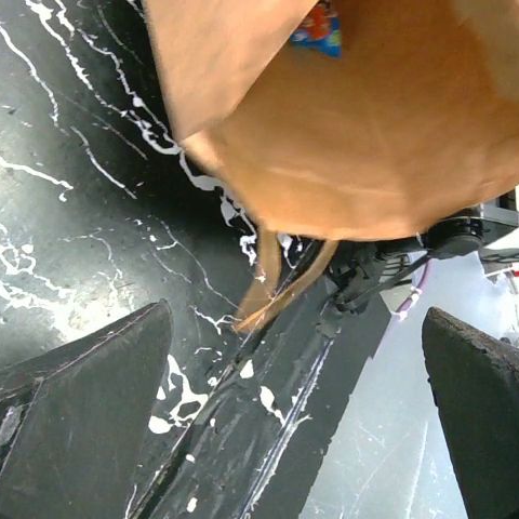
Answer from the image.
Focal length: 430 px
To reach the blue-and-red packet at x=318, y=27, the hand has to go right.
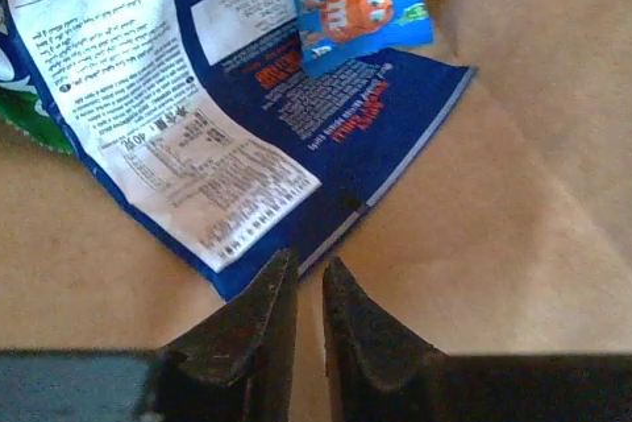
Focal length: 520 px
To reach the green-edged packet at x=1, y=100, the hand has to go left.
